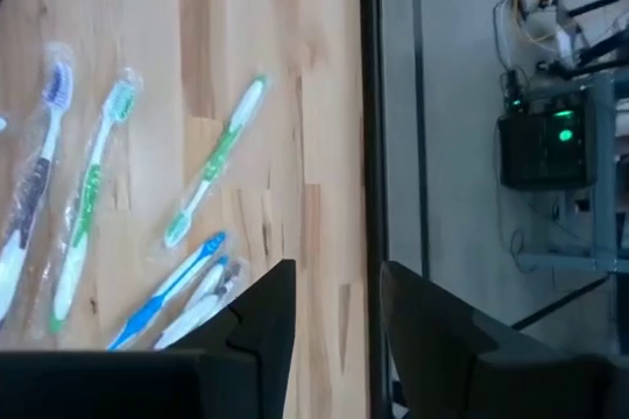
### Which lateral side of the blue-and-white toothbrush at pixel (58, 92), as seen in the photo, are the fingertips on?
right

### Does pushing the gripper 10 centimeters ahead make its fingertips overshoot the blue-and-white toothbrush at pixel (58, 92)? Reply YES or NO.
NO

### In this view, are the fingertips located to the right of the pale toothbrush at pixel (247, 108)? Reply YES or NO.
YES

